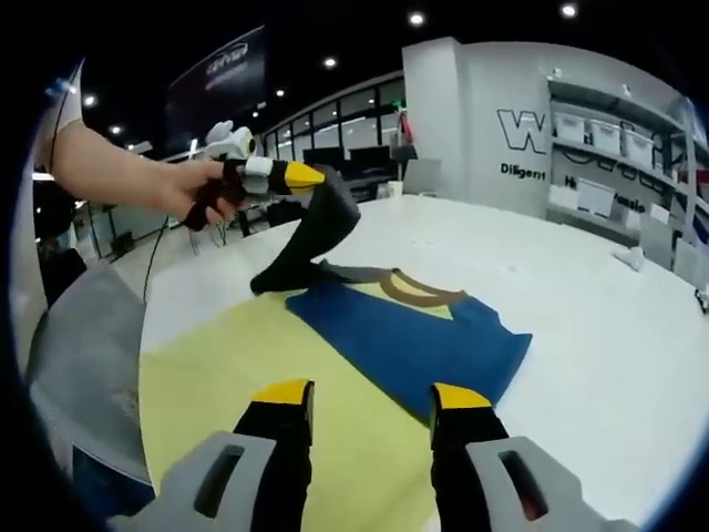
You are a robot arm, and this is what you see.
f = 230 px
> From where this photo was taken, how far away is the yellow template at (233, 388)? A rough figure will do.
about 20 centimeters
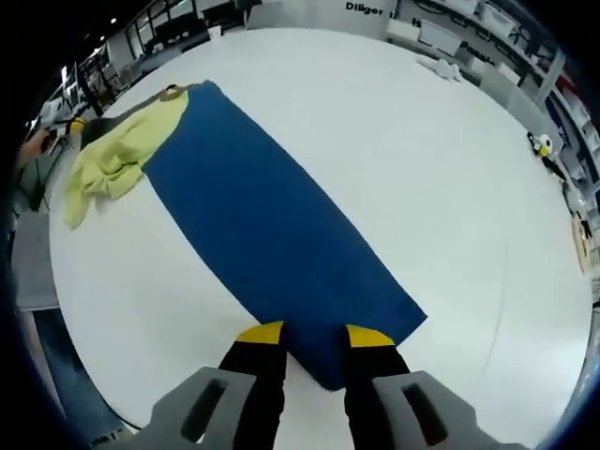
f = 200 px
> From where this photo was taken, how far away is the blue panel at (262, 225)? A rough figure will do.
about 15 centimeters
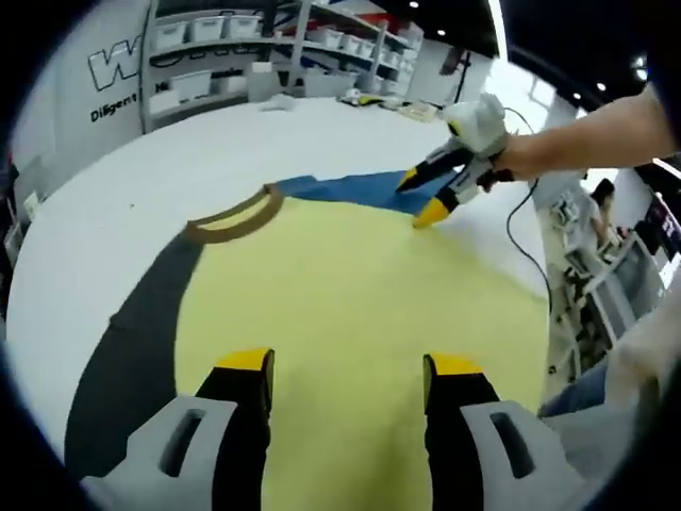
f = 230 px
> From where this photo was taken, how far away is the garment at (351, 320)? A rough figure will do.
about 18 centimeters
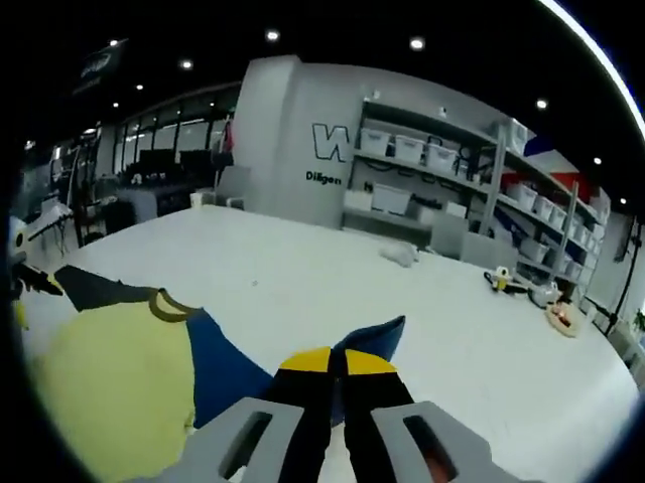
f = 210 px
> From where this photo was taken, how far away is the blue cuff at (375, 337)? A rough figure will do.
about 13 centimeters
